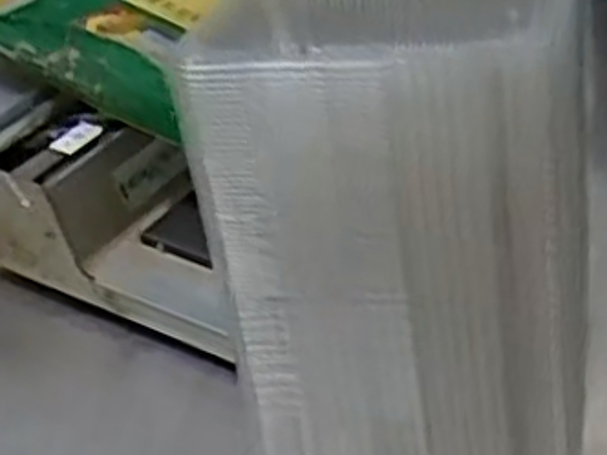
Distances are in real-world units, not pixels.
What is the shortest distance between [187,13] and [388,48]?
1.680ft

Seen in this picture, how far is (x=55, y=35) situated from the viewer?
0.929 m

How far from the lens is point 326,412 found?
1.943ft

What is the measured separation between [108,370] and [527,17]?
1.415 feet

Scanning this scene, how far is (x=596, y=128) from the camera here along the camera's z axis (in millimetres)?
1392

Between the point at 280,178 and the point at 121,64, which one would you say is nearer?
the point at 280,178

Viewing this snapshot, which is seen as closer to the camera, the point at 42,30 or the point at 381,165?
the point at 381,165

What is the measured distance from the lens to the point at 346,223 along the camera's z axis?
52.7 cm

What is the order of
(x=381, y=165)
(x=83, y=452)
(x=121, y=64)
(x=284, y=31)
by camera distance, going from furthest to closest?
(x=121, y=64) > (x=83, y=452) > (x=284, y=31) > (x=381, y=165)

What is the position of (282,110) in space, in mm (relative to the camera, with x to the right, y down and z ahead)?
(-9, -52, 492)

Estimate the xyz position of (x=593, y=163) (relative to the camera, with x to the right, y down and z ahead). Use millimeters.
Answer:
(371, -82, 1415)

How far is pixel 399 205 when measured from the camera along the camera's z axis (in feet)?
1.695

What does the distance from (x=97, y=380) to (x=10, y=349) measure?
0.289 ft

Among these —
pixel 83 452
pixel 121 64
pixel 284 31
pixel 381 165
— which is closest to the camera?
pixel 381 165

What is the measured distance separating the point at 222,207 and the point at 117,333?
1.268ft

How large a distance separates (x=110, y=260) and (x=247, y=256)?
0.359 meters

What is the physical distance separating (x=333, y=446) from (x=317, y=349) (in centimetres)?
6.4

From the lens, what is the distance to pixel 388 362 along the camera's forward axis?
567 millimetres

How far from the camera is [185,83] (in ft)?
1.658

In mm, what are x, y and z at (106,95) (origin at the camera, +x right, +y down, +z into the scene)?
(-159, -106, 903)

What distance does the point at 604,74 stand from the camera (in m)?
1.335

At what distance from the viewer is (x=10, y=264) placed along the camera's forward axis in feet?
3.080

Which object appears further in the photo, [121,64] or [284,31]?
[121,64]
